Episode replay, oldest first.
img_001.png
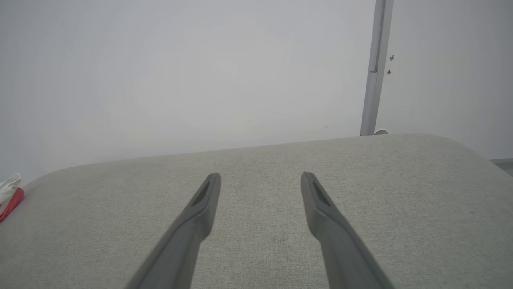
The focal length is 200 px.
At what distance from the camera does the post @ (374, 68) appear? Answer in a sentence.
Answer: That's 567 millimetres.
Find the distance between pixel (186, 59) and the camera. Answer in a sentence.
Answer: It's roughly 532 millimetres from the lens.
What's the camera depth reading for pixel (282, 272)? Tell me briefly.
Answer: Roughly 211 millimetres from the viewpoint.
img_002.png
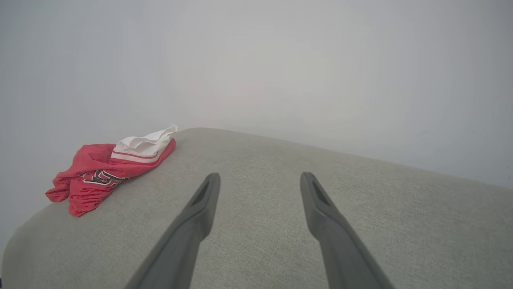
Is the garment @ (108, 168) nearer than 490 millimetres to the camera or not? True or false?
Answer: True
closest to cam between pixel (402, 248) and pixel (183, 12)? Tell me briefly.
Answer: Pixel (402, 248), it seems.
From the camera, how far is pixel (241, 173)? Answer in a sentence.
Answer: That's 354 millimetres.
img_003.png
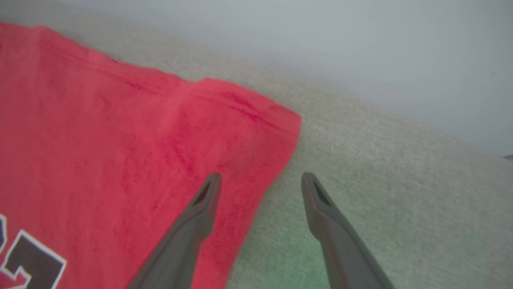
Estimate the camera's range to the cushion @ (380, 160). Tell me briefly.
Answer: Looks like 153 millimetres.
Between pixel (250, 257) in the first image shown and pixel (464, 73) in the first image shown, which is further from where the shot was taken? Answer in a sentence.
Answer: The more distant is pixel (464, 73) in the first image shown.
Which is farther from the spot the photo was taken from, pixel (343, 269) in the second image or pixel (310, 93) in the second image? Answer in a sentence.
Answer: Pixel (310, 93) in the second image is deeper.
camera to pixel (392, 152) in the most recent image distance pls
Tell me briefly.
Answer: About 155 millimetres from the camera.
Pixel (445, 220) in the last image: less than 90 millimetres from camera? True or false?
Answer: False
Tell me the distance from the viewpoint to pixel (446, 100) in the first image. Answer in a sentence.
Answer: Pixel (446, 100) in the first image sits about 598 millimetres away.
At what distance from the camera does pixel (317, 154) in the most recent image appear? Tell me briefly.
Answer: Roughly 151 millimetres.
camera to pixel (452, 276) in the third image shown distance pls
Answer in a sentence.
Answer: Pixel (452, 276) in the third image shown sits about 138 millimetres away.
